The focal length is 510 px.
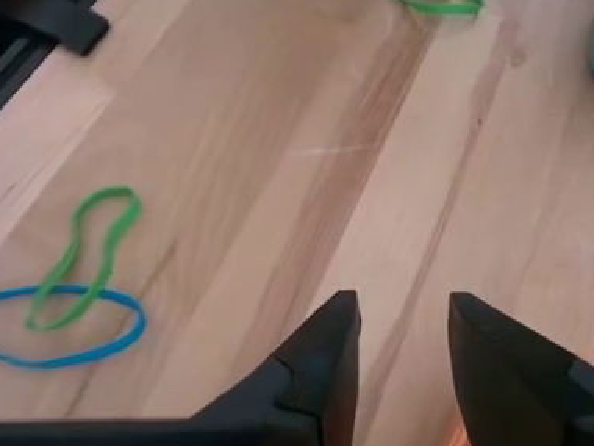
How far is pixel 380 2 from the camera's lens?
314mm

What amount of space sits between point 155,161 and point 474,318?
210mm

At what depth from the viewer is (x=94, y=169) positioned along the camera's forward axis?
26.3 centimetres

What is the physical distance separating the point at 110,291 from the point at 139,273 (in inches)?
0.59

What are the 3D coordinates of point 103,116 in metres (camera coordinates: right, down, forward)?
(-0.098, -0.055, 0.275)

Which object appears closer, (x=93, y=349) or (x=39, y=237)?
(x=93, y=349)

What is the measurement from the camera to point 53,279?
238 mm

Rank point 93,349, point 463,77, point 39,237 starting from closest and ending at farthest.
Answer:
point 93,349 → point 39,237 → point 463,77

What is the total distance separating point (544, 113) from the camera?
0.29 m

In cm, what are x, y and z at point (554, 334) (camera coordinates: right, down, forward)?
(12.8, 5.5, 23.8)

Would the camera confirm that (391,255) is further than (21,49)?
No

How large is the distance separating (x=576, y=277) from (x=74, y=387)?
0.800 feet

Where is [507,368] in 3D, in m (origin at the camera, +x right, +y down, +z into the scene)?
(0.031, 0.021, 0.071)

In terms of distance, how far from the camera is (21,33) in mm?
292

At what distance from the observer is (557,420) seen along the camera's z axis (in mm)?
58

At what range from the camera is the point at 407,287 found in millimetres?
245

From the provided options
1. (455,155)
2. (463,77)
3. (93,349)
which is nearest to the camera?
(93,349)

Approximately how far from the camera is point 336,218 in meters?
0.26

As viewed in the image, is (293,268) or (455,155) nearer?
(293,268)

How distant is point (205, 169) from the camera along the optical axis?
0.870ft

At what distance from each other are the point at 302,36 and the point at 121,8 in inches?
4.07

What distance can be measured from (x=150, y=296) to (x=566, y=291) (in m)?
0.20

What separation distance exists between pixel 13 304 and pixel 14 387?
36 mm
